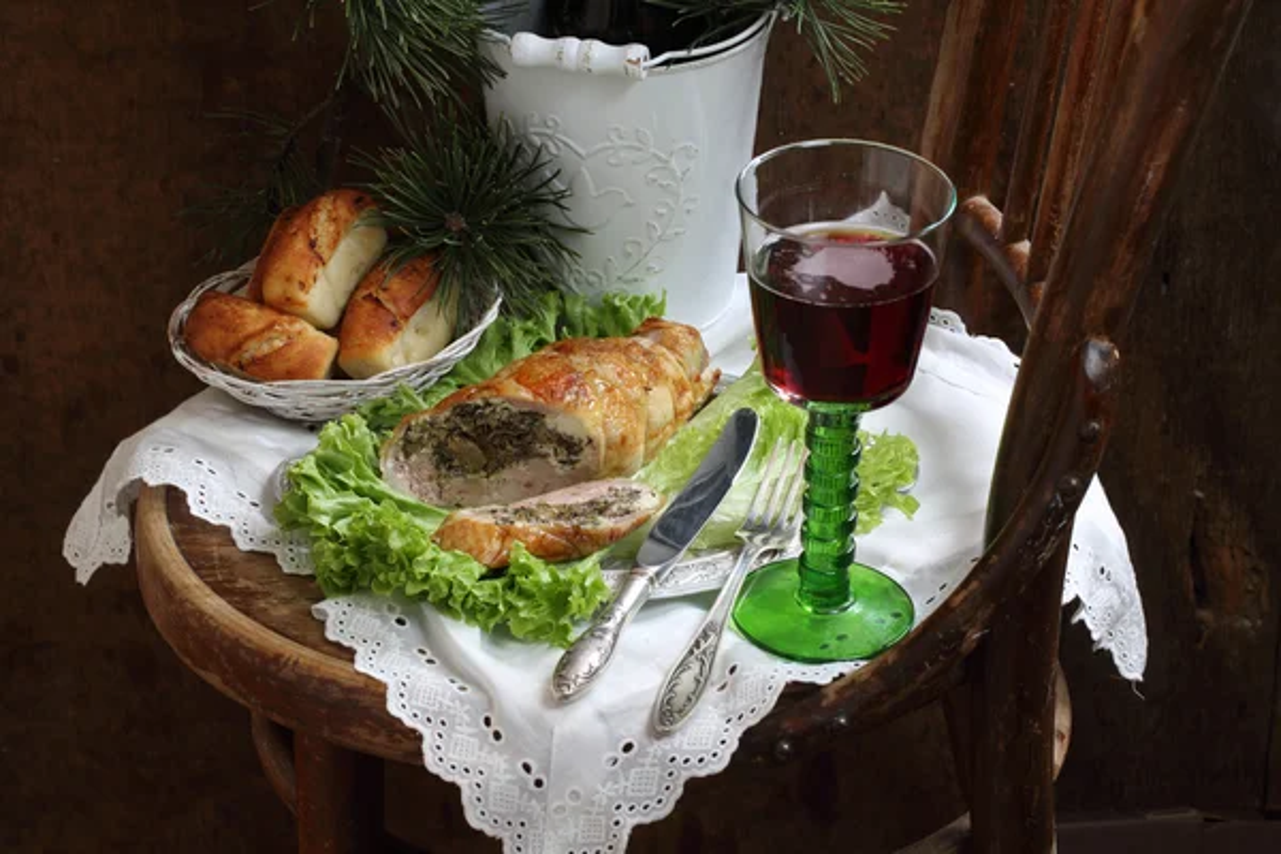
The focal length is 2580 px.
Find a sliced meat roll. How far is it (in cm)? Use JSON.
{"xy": [554, 417], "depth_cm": 111.2}
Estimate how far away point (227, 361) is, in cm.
114.8
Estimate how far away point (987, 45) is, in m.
1.21
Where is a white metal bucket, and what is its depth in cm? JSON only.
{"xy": [643, 156], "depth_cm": 117.6}
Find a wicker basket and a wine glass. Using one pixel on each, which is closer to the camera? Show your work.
Wicker basket: pixel (306, 389), depth ≈ 112.8 cm
Wine glass: pixel (837, 366), depth ≈ 99.7 cm
Depths: 99.7 < 112.8
Answer: wine glass
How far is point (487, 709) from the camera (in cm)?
99.6
